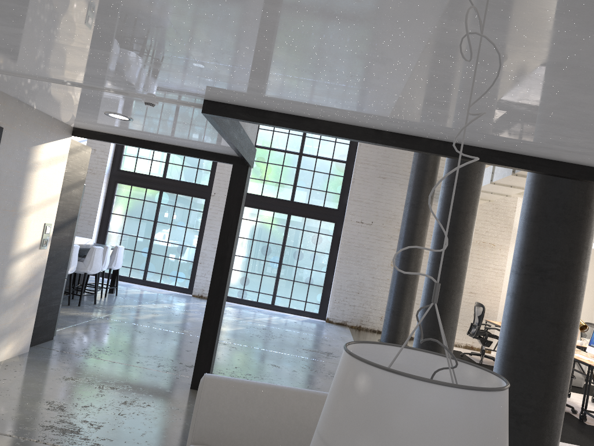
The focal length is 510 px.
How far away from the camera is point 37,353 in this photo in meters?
5.10

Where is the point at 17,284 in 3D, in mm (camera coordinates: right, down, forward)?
(-2560, 493, 4714)

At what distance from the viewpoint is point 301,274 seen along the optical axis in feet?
38.3

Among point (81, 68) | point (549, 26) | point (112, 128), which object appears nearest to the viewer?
point (549, 26)

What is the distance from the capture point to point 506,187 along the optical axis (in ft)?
26.0

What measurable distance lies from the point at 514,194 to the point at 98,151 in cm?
880

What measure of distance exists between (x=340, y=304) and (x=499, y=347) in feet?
24.3

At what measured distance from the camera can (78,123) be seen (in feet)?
16.1

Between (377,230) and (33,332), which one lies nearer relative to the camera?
(33,332)

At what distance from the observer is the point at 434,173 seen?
9946 mm

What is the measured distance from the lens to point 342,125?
305cm

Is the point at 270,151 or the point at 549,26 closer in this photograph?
the point at 549,26

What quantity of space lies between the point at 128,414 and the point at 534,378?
304 cm

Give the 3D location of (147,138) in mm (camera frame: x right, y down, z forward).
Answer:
(-1463, -901, 5019)

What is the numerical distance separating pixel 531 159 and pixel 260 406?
2.06 meters

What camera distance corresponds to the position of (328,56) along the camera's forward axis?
2.04m

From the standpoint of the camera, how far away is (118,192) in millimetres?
11931

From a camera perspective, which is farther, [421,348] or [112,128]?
[421,348]

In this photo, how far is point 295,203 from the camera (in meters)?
11.7

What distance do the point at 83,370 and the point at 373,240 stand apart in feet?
24.7

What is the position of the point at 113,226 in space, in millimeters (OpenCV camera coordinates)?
(-4237, -97, 11909)

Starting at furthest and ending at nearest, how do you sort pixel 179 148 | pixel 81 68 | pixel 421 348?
pixel 421 348
pixel 179 148
pixel 81 68

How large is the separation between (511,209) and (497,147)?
898 cm
